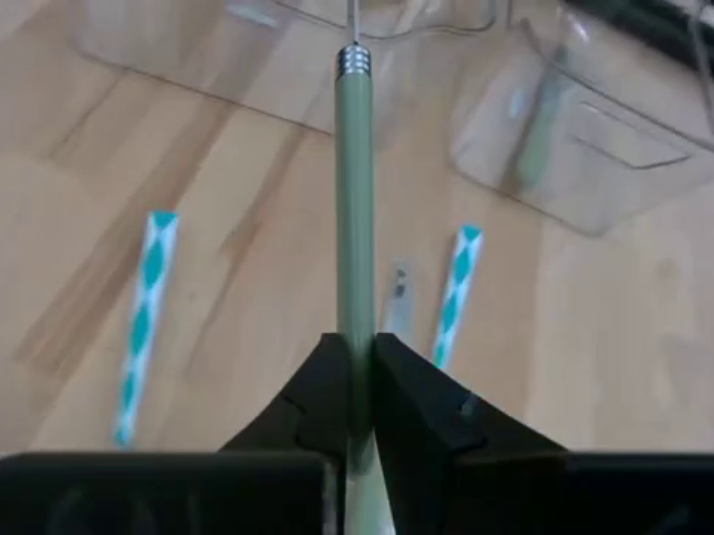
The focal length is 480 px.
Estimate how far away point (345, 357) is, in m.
0.09
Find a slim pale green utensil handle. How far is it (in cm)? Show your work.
Pixel: (354, 80)
Edges: (353, 43), (358, 473)
Apparent span = sqrt((358 - 353)**2 + (473 - 43)**2) = 430 px
Real span ~ 9.3 cm
Distance from the camera = focal length * real span / apparent span = 480 * 9.3 / 430 = 10.4 cm
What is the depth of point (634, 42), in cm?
52.1
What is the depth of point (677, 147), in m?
0.27
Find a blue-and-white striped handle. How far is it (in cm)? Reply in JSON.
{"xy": [162, 220], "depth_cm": 25.4}
